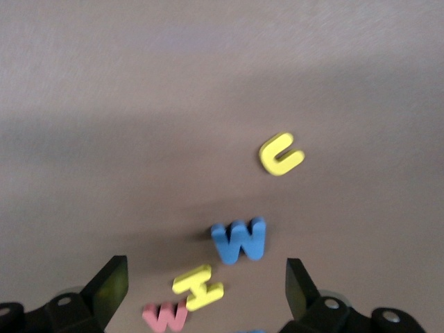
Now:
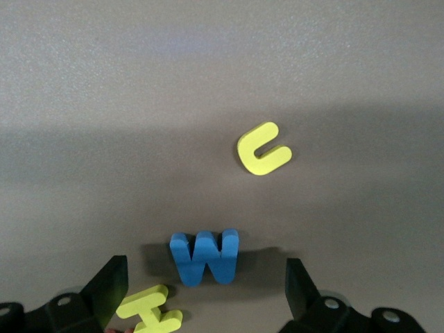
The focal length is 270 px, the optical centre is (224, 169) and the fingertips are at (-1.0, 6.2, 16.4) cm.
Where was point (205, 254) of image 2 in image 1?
[239, 238]
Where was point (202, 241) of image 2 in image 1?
[237, 228]
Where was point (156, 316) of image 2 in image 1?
[203, 289]
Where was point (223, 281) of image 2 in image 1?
[255, 258]
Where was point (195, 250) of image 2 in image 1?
[231, 236]
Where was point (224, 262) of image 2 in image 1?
[255, 243]
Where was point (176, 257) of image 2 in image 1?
[217, 242]
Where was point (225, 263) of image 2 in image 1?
[256, 244]
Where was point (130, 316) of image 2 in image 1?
[183, 290]
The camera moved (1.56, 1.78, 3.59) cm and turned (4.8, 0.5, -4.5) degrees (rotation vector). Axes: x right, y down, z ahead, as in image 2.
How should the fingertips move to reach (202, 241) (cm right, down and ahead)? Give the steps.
In image 1: (237, 228)
Lens distortion: small
Corrected for the turn = (237, 228) rotated by (-4.8, -0.5, 4.5) degrees = (229, 253)
Shift in x = 229 - 202 = 27 px
Pixels from centre = 229 - 224 = 5 px
Depth = (focal length * move right - pixels from centre * move ahead) / shift = (270 * 1.56 - 5 * 3.59) / 27 = (421.2 - 17.95) / 27 = 403.25 / 27 = 14.9 cm
Right of the camera = (x - centre x) * depth / focal length = (202 - 224) * 14.9 / 270 = -1.2 cm
Down from the camera = (y - centre y) * depth / focal length = (241 - 169) * 14.9 / 270 = 4.0 cm
Offset = (right, down, depth) - fingertips = (-1.2, 4.0, 14.9) - (-1.0, 6.2, 16.4) = (-0.2, -2.2, -1.5) cm
Between the fingers? no
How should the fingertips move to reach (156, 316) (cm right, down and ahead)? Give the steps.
In image 1: (203, 289)
Lens distortion: small
Corrected for the turn = (203, 289) rotated by (-4.8, -0.5, 4.5) degrees = (189, 315)
Shift in x = 189 - 156 = 33 px
Pixels from centre = 189 - 224 = -35 px
Depth = (focal length * move right - pixels from centre * move ahead) / shift = (270 * 1.56 - (-35) * 3.59) / 33 = (421.2 - (-125.65)) / 33 = 546.85 / 33 = 16.6 cm
Right of the camera ~ -4.2 cm
Down from the camera ~ 9.2 cm
Offset = (right, down, depth) - fingertips = (-4.2, 9.2, 16.6) - (-1.0, 6.2, 16.4) = (-3.2, 3.0, 0.2) cm
Between the fingers? no
